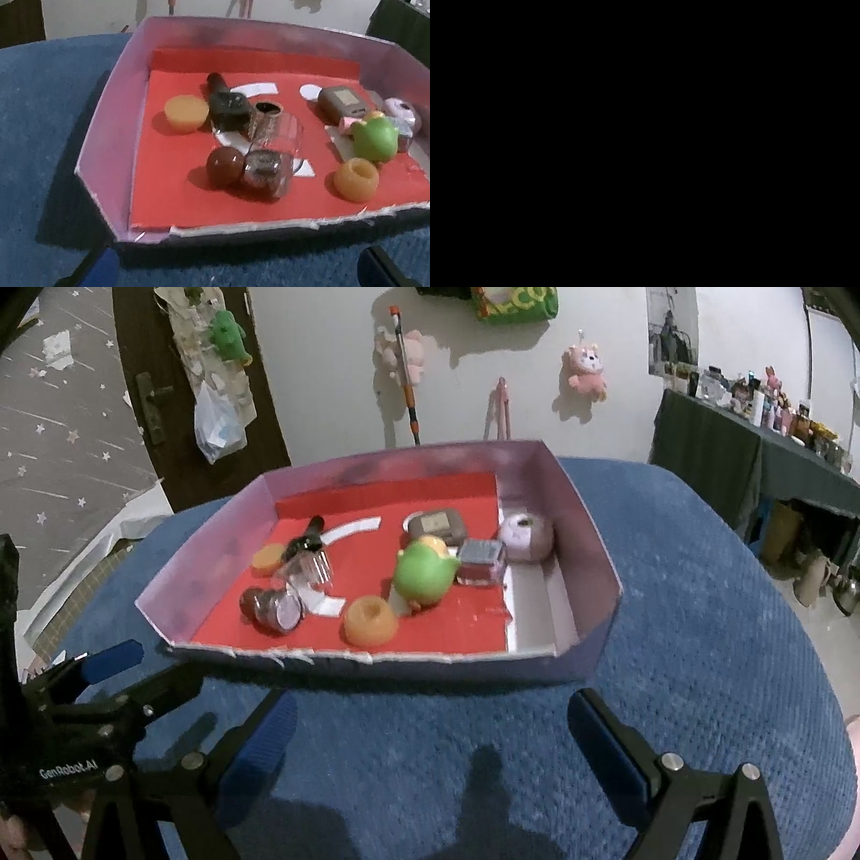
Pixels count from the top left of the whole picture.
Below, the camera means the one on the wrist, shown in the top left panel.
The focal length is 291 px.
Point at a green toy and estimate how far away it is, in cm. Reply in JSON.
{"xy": [374, 143], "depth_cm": 22.0}
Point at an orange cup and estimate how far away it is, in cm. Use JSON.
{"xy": [186, 114], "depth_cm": 23.3}
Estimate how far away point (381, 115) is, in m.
0.229
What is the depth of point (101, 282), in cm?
8.8
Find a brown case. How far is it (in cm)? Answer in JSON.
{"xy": [343, 104], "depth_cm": 27.1}
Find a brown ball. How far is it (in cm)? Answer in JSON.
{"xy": [225, 168], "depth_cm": 18.6}
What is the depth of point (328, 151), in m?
0.247
